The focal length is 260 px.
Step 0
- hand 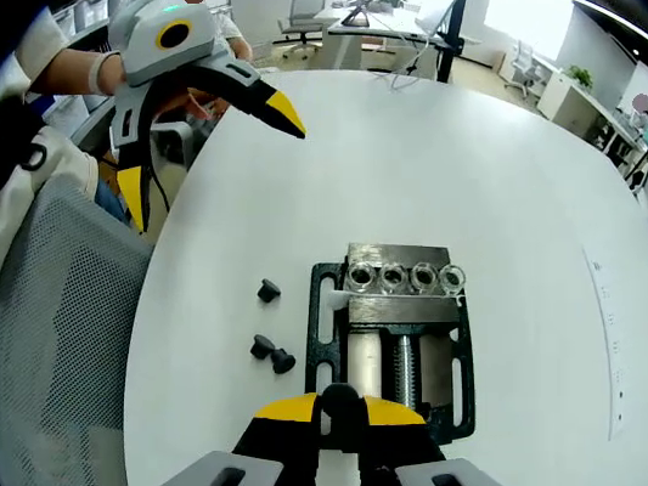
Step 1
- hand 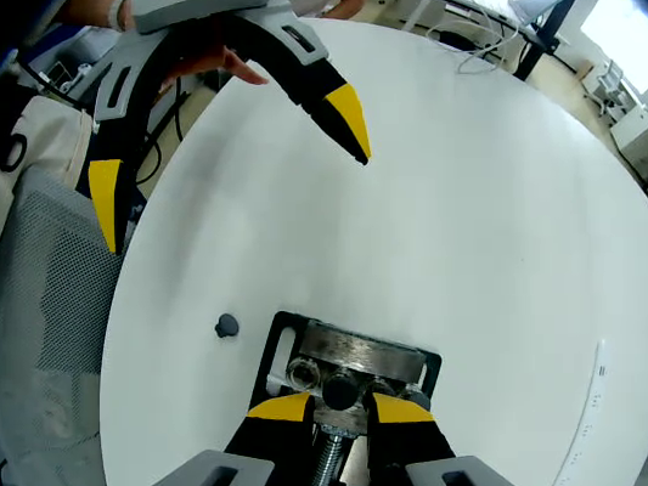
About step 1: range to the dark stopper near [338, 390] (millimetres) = 111
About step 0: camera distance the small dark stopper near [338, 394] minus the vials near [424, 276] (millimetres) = -64
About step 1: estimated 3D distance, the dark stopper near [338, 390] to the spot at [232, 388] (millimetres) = 115
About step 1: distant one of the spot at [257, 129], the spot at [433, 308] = spot at [257, 129]
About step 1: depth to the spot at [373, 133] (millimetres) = 251
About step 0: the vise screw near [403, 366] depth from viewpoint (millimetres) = 145
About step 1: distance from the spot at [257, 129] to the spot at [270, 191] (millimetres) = 86
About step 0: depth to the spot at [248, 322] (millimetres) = 201
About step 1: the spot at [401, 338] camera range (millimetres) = 186
